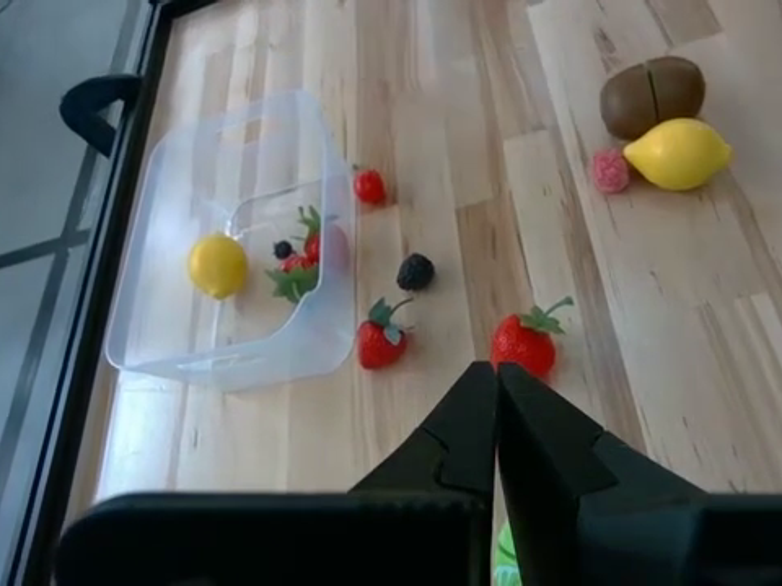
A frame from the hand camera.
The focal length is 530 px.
Operator: Advance the TCP 200 mm along its approach direction: would it remain short of the black blackberry at 416,271? Return a boolean.
Robot: True
Operator: left or right of the jaws: the kiwi at 652,95
Robot: Right
Operator: which way to nudge the arm for the small pink berry, left or right
Robot: Right
Operator: Where is the strawberry at 380,334 left-right relative to the gripper fingers, and how far?
Robot: Left: 59 mm
Operator: My fingers vs the black blackberry at 416,271: how far apart, left to right?
Robot: Left: 37 mm
Operator: From the fingertips, how far forward (along the gripper axis) is the strawberry at 380,334?
Robot: About 211 mm
